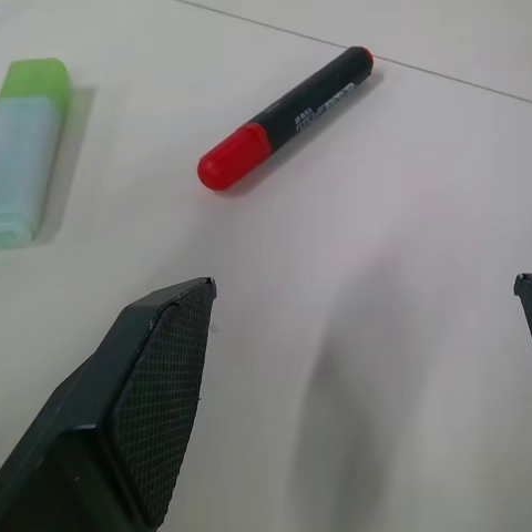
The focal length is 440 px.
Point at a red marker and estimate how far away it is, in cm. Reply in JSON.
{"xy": [292, 113], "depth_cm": 19.8}
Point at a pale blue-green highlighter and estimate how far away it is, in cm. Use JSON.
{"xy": [21, 139], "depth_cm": 18.8}
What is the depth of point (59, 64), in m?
0.214
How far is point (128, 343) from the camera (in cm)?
6.6
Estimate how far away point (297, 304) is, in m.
0.158
